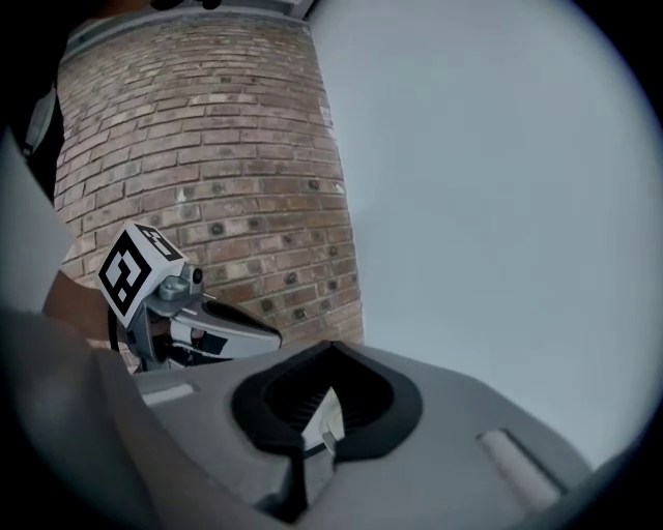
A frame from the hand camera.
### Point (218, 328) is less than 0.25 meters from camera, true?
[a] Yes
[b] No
[a] Yes

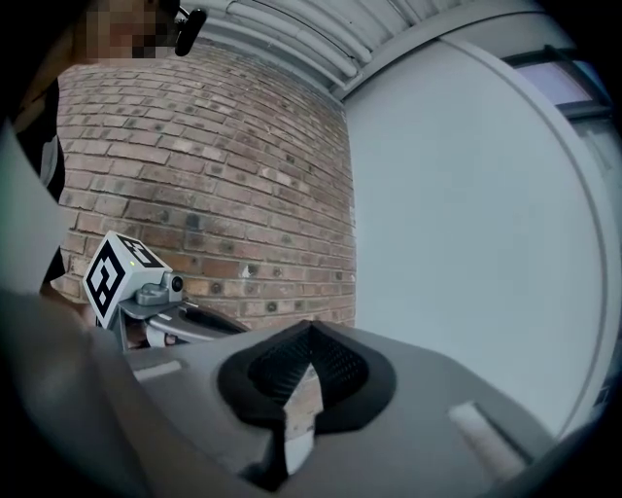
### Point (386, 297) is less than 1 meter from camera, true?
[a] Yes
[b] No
[a] Yes

